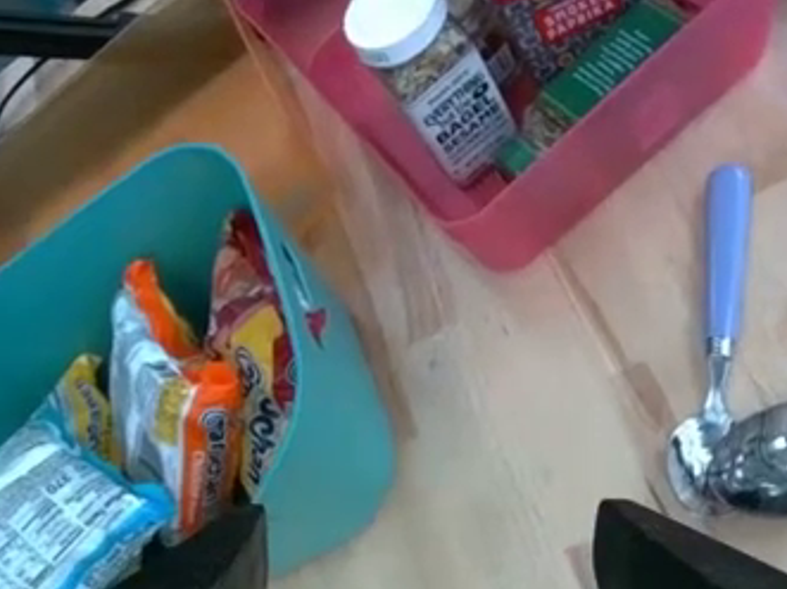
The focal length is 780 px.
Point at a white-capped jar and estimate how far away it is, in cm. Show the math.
Location: (407, 39)
Endpoints: (398, 98), (475, 46)
Size in pixels = sqrt((475 - 398)**2 + (98 - 46)**2) = 93 px
True size ~ 4.1 cm
Distance = focal length * true size / size in pixels = 780 * 4.1 / 93 = 34.4 cm
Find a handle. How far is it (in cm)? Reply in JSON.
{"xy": [728, 184], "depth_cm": 34.0}
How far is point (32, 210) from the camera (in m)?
0.567
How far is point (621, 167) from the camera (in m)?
0.362
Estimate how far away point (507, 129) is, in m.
0.389
